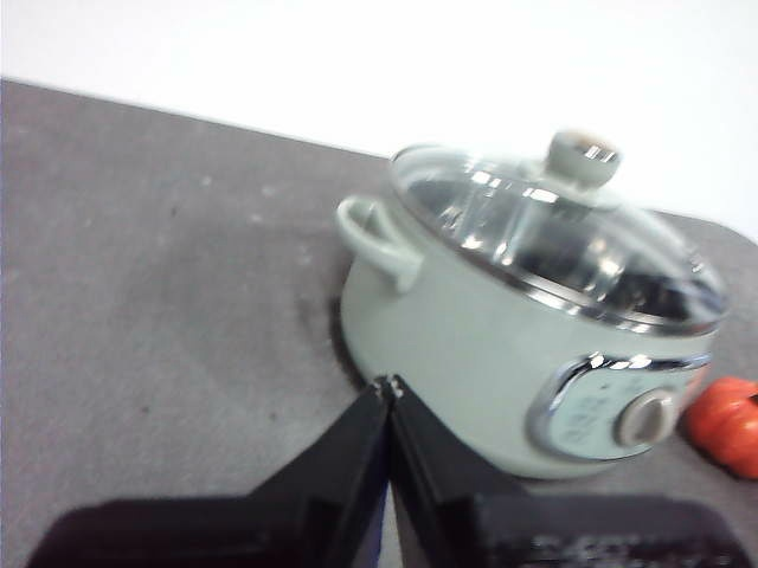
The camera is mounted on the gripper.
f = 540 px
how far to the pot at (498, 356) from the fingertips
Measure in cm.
17.1

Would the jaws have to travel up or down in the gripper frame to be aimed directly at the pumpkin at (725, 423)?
down

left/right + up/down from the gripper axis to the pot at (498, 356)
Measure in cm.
6.0 to the right, 6.8 down

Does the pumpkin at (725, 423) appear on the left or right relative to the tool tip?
right

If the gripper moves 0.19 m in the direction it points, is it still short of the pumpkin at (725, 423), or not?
Yes.

